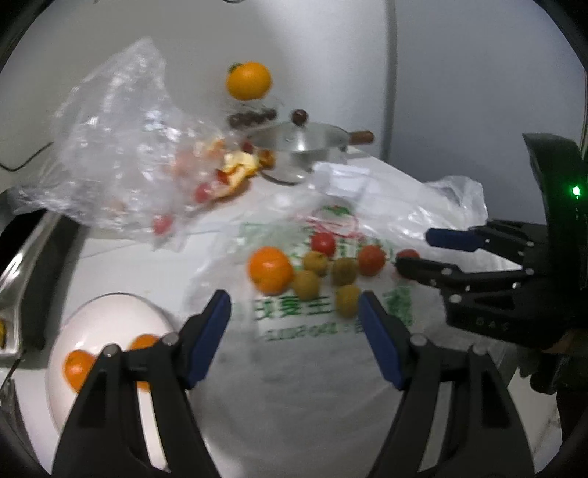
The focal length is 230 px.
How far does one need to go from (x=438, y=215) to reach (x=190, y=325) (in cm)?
25.7

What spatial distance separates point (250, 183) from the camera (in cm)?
36.1

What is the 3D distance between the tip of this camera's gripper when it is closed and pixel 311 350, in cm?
6.2

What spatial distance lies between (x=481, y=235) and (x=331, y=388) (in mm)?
166

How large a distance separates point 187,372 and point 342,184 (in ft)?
0.712

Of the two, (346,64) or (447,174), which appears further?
(346,64)

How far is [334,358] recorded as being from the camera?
0.501ft

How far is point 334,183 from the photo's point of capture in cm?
22.5

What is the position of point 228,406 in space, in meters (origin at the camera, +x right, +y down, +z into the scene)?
(-0.045, 0.121, 0.124)

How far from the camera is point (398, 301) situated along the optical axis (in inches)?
7.23

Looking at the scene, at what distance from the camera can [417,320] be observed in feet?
0.546

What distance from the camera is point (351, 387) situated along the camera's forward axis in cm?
13.3

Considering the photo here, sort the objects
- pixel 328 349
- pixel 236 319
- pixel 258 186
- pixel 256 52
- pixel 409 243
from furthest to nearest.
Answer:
pixel 256 52
pixel 258 186
pixel 409 243
pixel 236 319
pixel 328 349

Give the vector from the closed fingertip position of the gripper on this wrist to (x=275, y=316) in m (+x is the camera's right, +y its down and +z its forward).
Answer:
(-0.014, 0.032, 0.053)

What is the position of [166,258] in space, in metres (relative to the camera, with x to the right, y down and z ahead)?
(-0.150, 0.025, 0.240)

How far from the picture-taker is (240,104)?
41.6 centimetres

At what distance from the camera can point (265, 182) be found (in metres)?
0.360

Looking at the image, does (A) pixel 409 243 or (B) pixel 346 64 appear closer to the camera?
(A) pixel 409 243

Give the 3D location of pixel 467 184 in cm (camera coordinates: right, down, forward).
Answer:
(20.8, -6.3, 20.1)

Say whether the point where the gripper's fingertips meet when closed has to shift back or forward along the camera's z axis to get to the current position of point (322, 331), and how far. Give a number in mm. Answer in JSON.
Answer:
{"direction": "forward", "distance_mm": 41}

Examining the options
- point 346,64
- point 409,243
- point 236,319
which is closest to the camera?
point 236,319

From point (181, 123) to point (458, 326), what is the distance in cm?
35.8

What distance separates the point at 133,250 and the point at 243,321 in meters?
0.197

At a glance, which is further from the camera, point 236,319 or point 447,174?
point 447,174

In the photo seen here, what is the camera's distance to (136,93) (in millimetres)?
190

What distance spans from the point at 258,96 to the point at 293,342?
0.444 meters

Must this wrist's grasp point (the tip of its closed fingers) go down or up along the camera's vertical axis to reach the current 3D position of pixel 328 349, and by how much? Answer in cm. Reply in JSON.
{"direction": "down", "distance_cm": 5.2}
